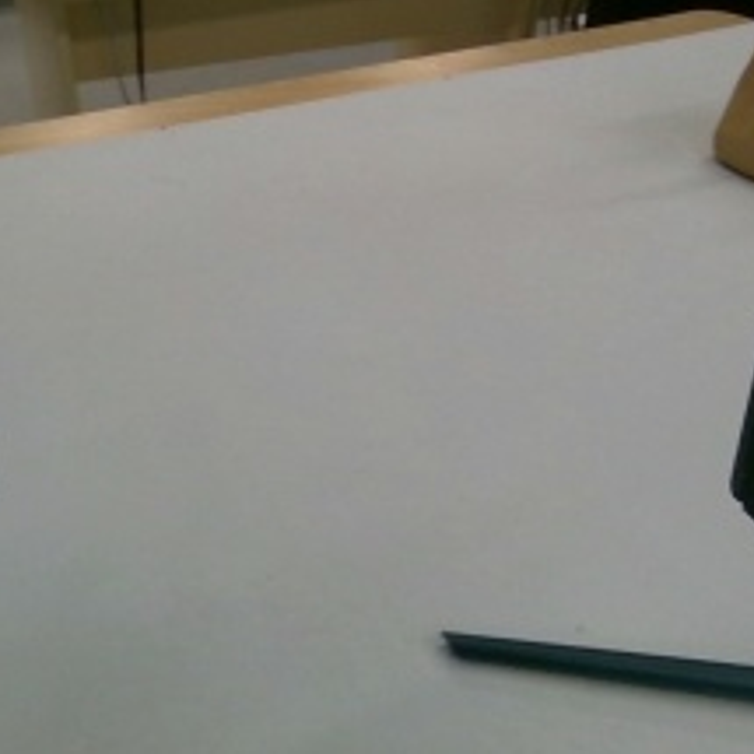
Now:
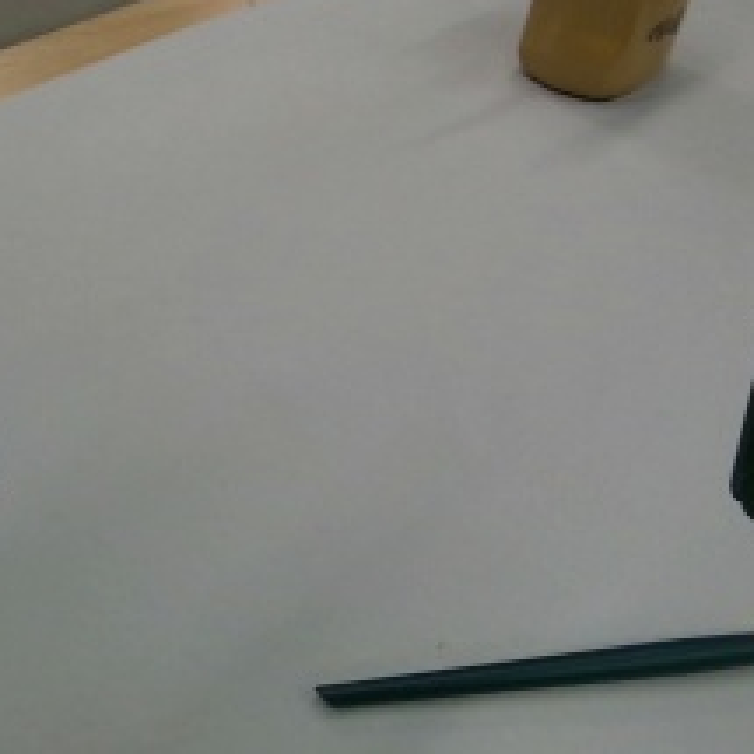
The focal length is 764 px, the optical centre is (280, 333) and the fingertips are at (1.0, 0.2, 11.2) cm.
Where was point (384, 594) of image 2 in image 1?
[523, 568]
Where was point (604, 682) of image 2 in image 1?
out of view
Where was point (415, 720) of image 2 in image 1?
[547, 692]
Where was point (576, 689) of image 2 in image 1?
[733, 703]
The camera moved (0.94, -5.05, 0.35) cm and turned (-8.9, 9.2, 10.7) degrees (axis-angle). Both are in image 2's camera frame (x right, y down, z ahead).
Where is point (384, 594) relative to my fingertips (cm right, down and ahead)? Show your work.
Same point in image 1: (523, 568)
Lens distortion: small
Corrected for the turn = (523, 568) rotated by (8.9, -9.2, -10.7) degrees = (414, 403)
Shift in y = 403 - 594 = -191 px
Pixels from centre = 403 - 333 = 70 px
Depth = (focal length × move down - pixels from centre × move ahead) / shift = (764 × (-5.05) - 70 × 0.35) / (-191) = (-3858.2 - 24.5) / (-191) = -3882.7 / (-191) = 20.3 cm
Right of the camera = (x - centre x) × depth / focal length = (384 - 280) × 20.3 / 764 = 2.8 cm
Down from the camera = (y - centre y) × depth / focal length = (594 - 333) × 20.3 / 764 = 6.9 cm
From the fingertips = (right, down, depth) - fingertips = (2.8, 6.9, 20.3) - (1.0, 0.2, 11.2) = (1.8, 6.7, 9.1) cm
Would closing now pinch that exact spot? no
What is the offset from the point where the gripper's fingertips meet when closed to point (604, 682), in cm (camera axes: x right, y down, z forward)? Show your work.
Same point in image 1: out of view, so can't triangulate
Depth by eye ≈ 18.5 cm
Right of the camera = (x - centre x) × depth / focal length = (604 - 280) × 18.5 / 764 = 7.8 cm
Down from the camera = (y - centre y) × depth / focal length = (682 - 333) × 18.5 / 764 = 8.5 cm
From the fingertips = (right, down, depth) - fingertips = (7.8, 8.5, 18.5) - (1.0, 0.2, 11.2) = (6.8, 8.3, 7.3) cm
Would closing now pinch that exact spot? no
